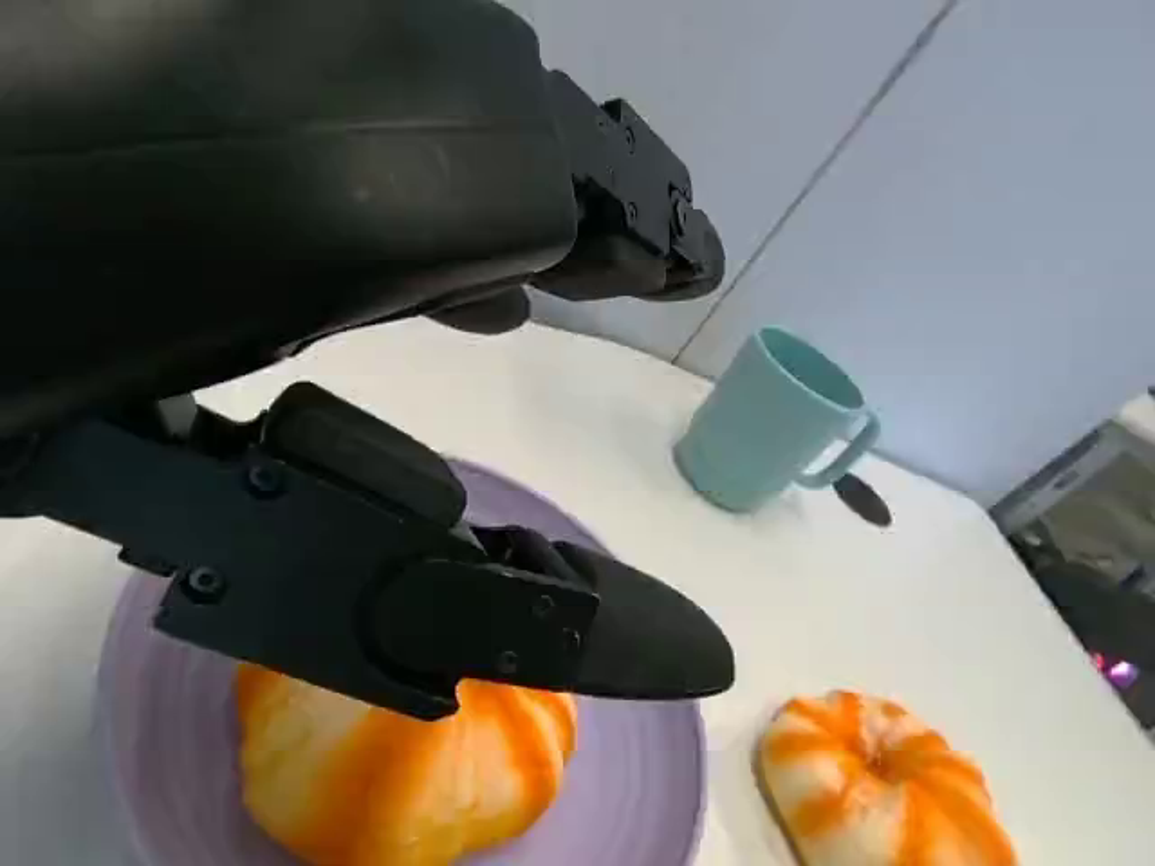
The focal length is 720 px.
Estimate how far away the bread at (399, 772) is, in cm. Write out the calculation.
Physical size ~ 8.8 cm
Endpoints: (239, 761), (559, 784)
Size in the image = sqrt((559 - 239)**2 + (784 - 761)**2) = 321 px
Distance = focal length * physical size / size in the image = 720 * 8.8 / 321 = 19.7 cm
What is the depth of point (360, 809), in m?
0.174
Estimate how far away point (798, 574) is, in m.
0.433
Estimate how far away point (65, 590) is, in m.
0.216
